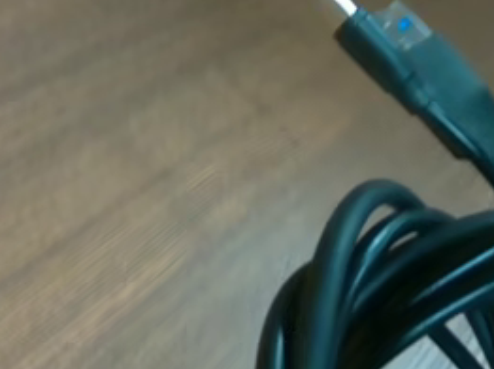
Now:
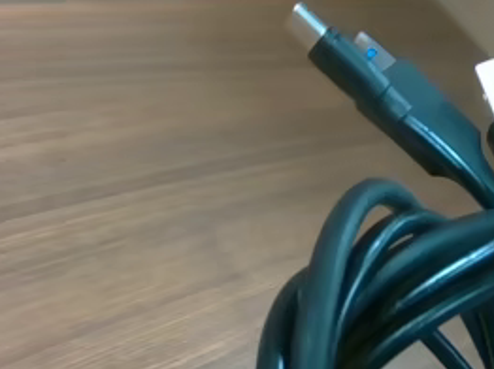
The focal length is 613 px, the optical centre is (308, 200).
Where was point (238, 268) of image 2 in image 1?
[164, 164]
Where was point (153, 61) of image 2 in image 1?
out of view
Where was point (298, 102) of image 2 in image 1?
out of view
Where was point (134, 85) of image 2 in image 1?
out of view
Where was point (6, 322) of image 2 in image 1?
out of view
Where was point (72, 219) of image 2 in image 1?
out of view
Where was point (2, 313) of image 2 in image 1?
out of view
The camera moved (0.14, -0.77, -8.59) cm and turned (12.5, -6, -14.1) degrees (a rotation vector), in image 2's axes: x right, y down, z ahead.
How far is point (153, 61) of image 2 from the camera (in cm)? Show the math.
In image 1: out of view, so can't triangulate
Depth by eye ~ 59.9 cm
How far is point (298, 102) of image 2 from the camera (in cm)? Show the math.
In image 1: out of view, so can't triangulate
Depth by eye ~ 65.7 cm
